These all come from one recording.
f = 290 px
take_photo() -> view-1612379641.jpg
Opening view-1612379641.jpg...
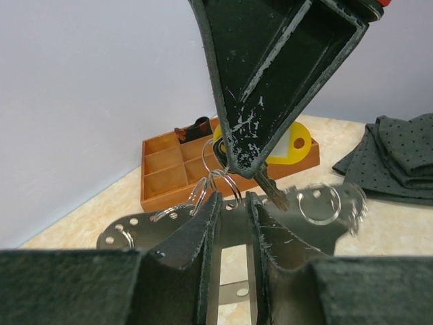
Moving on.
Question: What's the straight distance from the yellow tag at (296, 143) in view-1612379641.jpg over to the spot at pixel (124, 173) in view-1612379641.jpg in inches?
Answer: I get 26.0 in.

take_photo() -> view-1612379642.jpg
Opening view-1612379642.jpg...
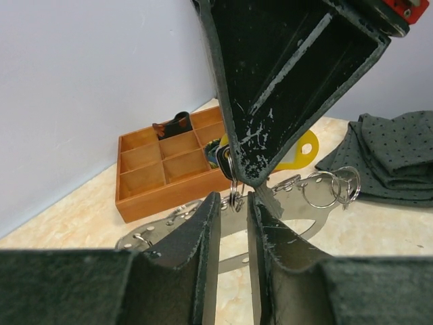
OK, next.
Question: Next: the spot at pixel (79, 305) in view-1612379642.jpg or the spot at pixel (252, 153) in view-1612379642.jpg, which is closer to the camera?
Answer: The spot at pixel (79, 305) in view-1612379642.jpg, I think.

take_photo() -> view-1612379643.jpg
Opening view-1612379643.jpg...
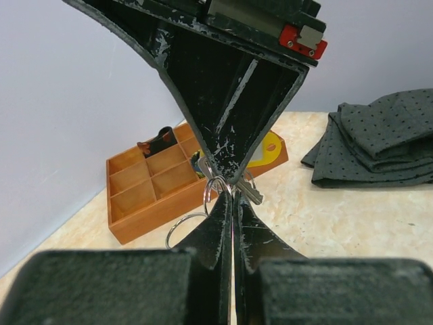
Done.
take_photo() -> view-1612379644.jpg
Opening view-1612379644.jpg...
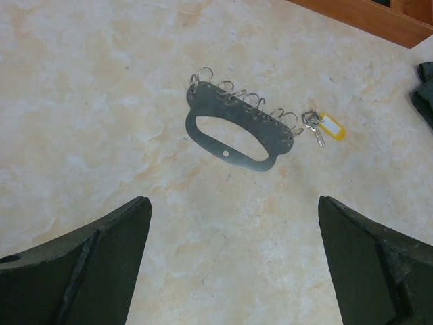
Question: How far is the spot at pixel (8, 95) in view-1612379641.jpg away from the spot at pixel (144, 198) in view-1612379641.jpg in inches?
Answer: Around 12.2 in, point to point.

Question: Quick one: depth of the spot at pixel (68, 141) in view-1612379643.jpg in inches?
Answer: Estimated at 26.0 in.

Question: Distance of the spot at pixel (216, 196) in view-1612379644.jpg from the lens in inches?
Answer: 13.5 in from the camera.

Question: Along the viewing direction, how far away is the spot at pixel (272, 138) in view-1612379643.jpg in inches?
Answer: Depth: 21.6 in.

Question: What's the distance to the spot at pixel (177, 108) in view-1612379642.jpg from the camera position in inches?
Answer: Somewhere near 33.2 in.

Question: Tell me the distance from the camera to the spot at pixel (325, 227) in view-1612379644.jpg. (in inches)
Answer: I'd say 5.3 in.

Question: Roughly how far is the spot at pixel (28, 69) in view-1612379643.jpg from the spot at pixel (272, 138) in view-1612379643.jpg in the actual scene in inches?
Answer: ~19.4 in

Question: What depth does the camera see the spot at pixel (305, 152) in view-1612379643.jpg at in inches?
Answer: I'd say 22.3 in.

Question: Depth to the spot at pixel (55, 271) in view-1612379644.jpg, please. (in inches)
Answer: It's about 2.9 in away.

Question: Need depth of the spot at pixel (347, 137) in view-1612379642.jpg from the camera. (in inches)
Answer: Its depth is about 21.5 in.

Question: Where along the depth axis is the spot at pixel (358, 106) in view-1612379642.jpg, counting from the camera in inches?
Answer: Maybe 26.2 in.

